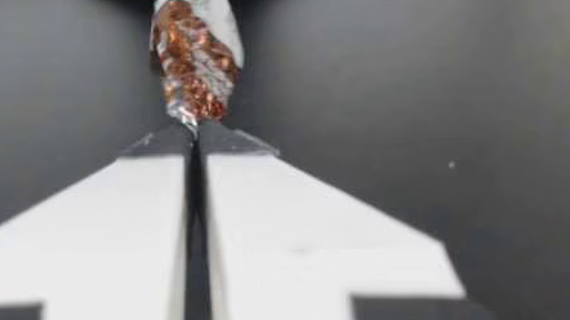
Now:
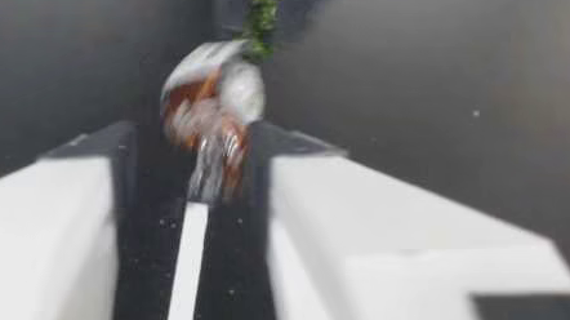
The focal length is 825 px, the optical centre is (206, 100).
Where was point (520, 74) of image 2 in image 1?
[485, 116]
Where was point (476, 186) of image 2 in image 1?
[466, 237]
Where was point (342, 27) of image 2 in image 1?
[307, 120]
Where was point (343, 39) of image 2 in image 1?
[310, 131]
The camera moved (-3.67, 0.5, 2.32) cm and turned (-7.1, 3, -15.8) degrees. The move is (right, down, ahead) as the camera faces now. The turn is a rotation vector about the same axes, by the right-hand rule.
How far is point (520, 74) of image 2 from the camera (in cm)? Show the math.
Match in image 1: (485, 116)
Lens distortion: small
With the camera's turn undone = (485, 116) rotated by (7.1, -3, 15.8) degrees = (437, 84)
Disparity in x = 437 − 520 = -83 px
Pixels from centre = 437 − 206 = 231 px
Depth = (focal length × move right − pixels from centre × move ahead) / disparity = (825 × (-3.67) − 231 × 2.32) / (-83) = (-3027.75 − 535.92) / (-83) = -3563.67 / (-83) = 42.9 cm
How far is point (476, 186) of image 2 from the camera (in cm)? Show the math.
Match in image 1: (466, 237)
Lens distortion: small
With the camera's turn undone = (466, 237) rotated by (7.1, -3, 15.8) degrees = (384, 191)
Disparity in x = 384 − 476 = -92 px
Pixels from centre = 384 − 206 = 178 px
Depth = (focal length × move right − pixels from centre × move ahead) / disparity = (825 × (-3.67) − 178 × 2.32) / (-92) = (-3027.75 − 412.96) / (-92) = -3440.71 / (-92) = 37.4 cm
